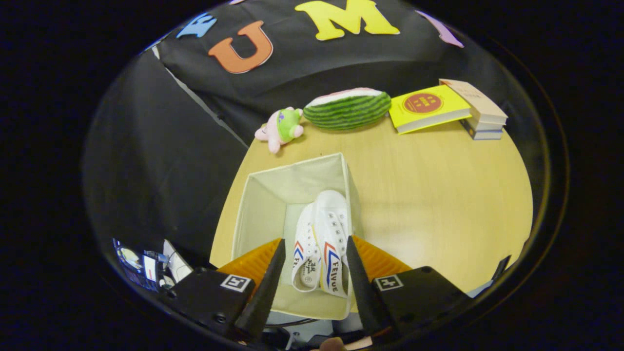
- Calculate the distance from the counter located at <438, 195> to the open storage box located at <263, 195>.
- ~39.6 centimetres
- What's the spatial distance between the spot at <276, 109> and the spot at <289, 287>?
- ~82.9 centimetres
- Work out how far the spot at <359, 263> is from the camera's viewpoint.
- ~9.6 centimetres
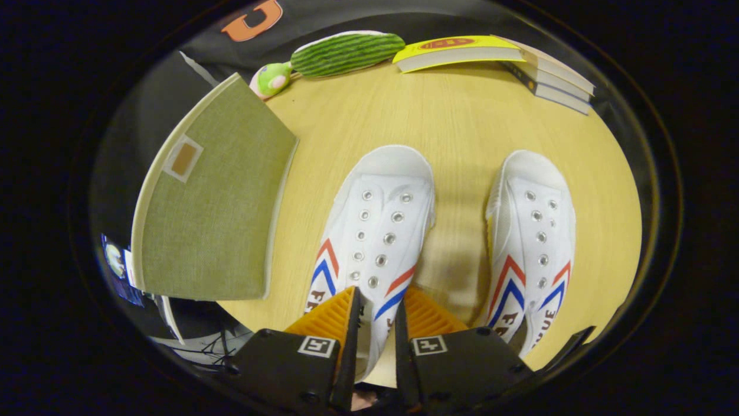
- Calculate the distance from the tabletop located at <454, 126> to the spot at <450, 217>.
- ~14.3 centimetres
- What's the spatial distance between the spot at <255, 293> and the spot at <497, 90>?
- ~52.4 centimetres
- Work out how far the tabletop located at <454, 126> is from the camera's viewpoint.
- ~20.7 centimetres
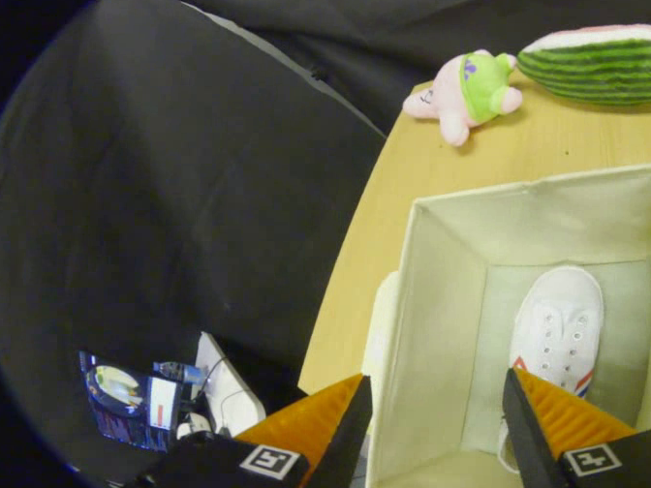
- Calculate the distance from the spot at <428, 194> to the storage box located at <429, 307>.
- ~29.2 centimetres
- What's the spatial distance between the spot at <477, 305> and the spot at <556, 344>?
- ~10.1 centimetres
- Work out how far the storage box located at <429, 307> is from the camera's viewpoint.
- ~23.7 centimetres
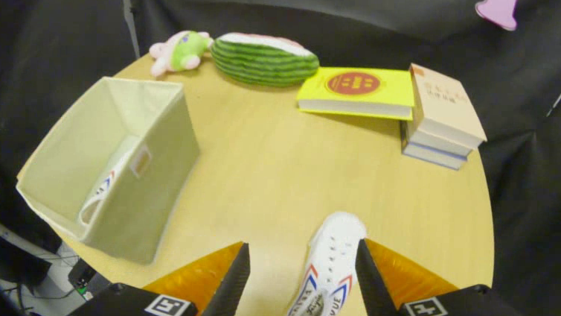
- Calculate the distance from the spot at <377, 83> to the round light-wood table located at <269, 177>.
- ~35.6 centimetres
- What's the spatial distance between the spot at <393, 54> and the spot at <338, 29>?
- ~19.4 centimetres
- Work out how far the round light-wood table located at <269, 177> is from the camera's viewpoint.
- ~43.5 centimetres
